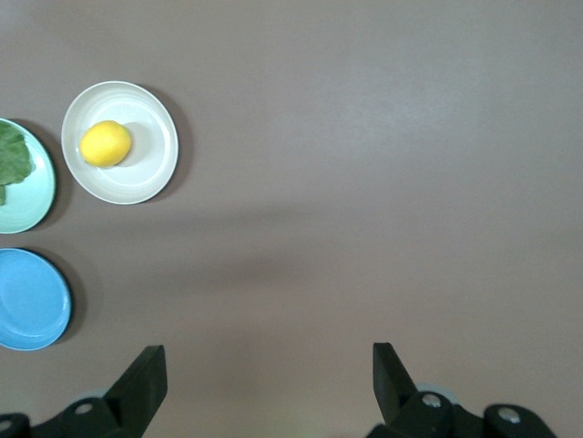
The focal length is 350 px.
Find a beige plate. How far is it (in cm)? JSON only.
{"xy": [148, 179], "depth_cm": 59.5}
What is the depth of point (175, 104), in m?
0.580
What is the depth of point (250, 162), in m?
0.587
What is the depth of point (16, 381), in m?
0.700
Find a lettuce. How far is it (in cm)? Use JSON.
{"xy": [12, 160], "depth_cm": 60.0}
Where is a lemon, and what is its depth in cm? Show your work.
Location: (107, 142)
Endpoints: (84, 158), (127, 131)
Size in the image = sqrt((127 - 84)^2 + (158 - 131)^2) = 51 px
Actual size ≈ 7.7 cm
Distance = focal length * actual size / size in the image = 350 * 7.7 / 51 = 52.8 cm
